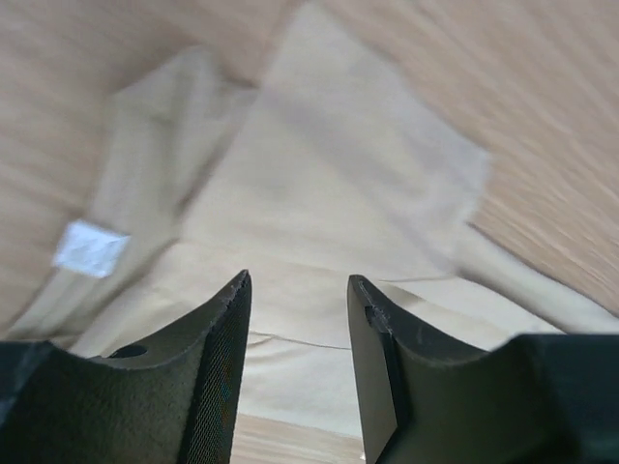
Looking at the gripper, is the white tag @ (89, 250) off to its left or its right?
left
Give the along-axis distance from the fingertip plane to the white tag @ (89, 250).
6.0 cm
